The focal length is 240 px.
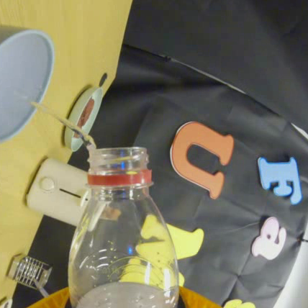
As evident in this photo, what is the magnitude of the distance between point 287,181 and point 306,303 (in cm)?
134.8

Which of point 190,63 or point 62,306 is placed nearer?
point 62,306

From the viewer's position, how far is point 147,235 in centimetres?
9.7

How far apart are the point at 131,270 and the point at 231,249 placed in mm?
1066

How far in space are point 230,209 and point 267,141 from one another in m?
0.51

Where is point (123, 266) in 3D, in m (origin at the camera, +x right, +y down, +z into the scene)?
(-0.012, 0.054, 0.088)

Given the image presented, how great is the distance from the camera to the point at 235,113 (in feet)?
3.80

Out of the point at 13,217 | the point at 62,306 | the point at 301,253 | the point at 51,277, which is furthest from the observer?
the point at 301,253

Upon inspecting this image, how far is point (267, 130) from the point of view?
3.977 feet

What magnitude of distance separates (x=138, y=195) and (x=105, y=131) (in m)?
0.81

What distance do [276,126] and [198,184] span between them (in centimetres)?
68.9

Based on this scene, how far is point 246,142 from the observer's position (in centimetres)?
116.4

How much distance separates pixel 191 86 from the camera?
1101 mm

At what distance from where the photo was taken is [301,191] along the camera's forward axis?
1.27 m

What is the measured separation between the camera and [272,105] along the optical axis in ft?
3.94

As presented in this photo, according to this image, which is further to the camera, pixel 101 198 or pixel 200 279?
pixel 200 279

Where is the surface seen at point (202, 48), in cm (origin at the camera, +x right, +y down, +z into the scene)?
(23.3, -57.2, 98.5)

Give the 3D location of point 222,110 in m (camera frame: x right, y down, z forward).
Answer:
(0.343, -0.254, 1.135)

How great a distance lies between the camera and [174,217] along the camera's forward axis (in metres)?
0.90

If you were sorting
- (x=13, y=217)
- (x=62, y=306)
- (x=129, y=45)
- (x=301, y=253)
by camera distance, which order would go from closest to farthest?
(x=62, y=306) → (x=13, y=217) → (x=129, y=45) → (x=301, y=253)

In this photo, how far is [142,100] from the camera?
0.98 meters

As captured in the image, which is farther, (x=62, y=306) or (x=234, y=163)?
(x=234, y=163)

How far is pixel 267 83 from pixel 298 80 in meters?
0.18
